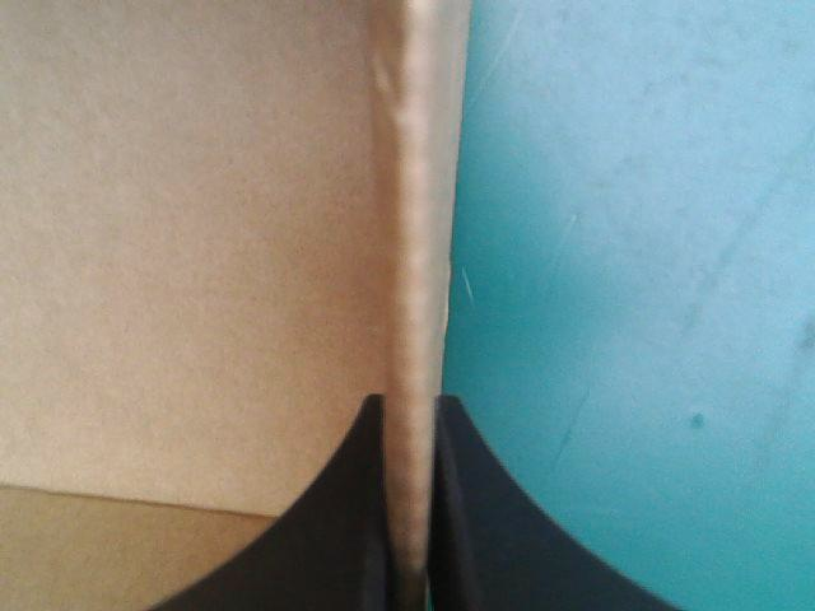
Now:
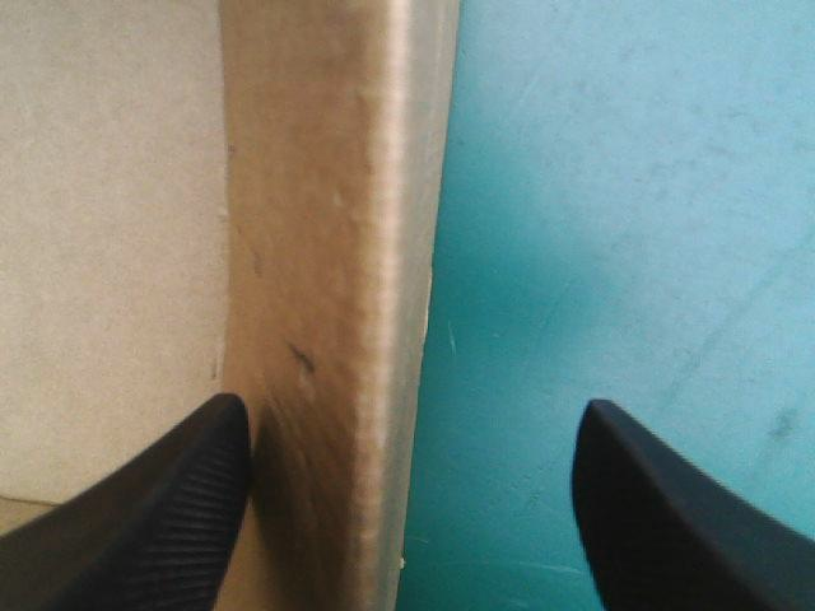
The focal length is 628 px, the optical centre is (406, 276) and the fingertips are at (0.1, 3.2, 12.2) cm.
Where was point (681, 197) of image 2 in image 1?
[678, 114]
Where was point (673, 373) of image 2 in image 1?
[690, 294]
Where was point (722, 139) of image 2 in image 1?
[710, 49]
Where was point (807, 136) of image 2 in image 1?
[796, 35]
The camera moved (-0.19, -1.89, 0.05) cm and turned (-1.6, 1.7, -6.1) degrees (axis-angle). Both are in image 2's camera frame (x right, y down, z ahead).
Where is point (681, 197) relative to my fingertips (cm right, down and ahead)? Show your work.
Same point in image 1: (678, 114)
Lens distortion: small
Without the rotation = (678, 114) rotated by (1.6, -1.7, 6.1) degrees = (674, 126)
Disparity in y = 126 - 197 = -71 px
Pixels from centre = 126 - 276 = -150 px
Depth = (focal length * move down - pixels from centre * move ahead) / disparity = (628 * (-1.89) - (-150) * 0.05) / (-71) = (-1186.92 - (-7.5)) / (-71) = -1179.42 / (-71) = 16.6 cm
Right of the camera = (x - centre x) * depth / focal length = (681 - 406) * 16.6 / 628 = 7.3 cm
Down from the camera = (y - centre y) * depth / focal length = (197 - 276) * 16.6 / 628 = -2.1 cm
From the fingertips = (right, down, depth) - fingertips = (7.3, -2.1, 16.6) - (0.1, 3.2, 12.2) = (7.2, -5.3, 4.4) cm
Between the fingers? no
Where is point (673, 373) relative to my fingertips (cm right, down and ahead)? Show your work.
Same point in image 1: (690, 294)
Lens distortion: small
Without the rotation = (690, 294) rotated by (1.6, -1.7, 6.1) degrees = (665, 305)
Disparity in y = 305 - 373 = -68 px
Pixels from centre = 305 - 276 = 29 px
Depth = (focal length * move down - pixels from centre * move ahead) / disparity = (628 * (-1.89) - 29 * 0.05) / (-68) = (-1186.92 - 1.45) / (-68) = -1188.37 / (-68) = 17.5 cm
Right of the camera = (x - centre x) * depth / focal length = (673 - 406) * 17.5 / 628 = 7.4 cm
Down from the camera = (y - centre y) * depth / focal length = (373 - 276) * 17.5 / 628 = 2.7 cm
From the fingertips = (right, down, depth) - fingertips = (7.4, 2.7, 17.5) - (0.1, 3.2, 12.2) = (7.3, -0.5, 5.3) cm
Between the fingers? no
